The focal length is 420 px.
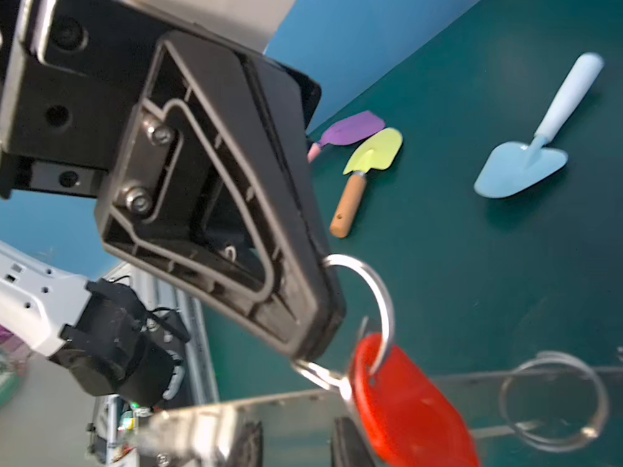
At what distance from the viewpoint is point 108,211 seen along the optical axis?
0.12 m

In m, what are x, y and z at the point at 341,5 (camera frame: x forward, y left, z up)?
(0.668, -0.048, 0.353)

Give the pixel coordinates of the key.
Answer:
[415, 436]

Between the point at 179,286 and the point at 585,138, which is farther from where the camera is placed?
the point at 585,138

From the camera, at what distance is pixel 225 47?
115mm

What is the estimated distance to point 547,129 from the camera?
1.470ft

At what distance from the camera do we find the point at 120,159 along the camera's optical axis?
0.12m

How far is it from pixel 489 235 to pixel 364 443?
0.37 metres

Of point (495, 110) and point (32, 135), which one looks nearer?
point (32, 135)

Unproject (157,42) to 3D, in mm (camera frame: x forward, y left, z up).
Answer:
(106, 41, 48)

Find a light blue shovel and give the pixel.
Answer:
(527, 161)

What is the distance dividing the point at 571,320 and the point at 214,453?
0.963 feet

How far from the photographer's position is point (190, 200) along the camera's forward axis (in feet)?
0.40

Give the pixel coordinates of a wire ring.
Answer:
[383,298]

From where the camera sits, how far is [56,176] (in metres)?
0.12

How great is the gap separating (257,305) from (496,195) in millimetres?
380

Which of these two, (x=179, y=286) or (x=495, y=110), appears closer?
(x=179, y=286)

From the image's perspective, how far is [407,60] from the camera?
2.320 ft

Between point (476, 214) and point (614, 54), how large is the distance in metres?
0.25

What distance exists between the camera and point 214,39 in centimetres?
11.4
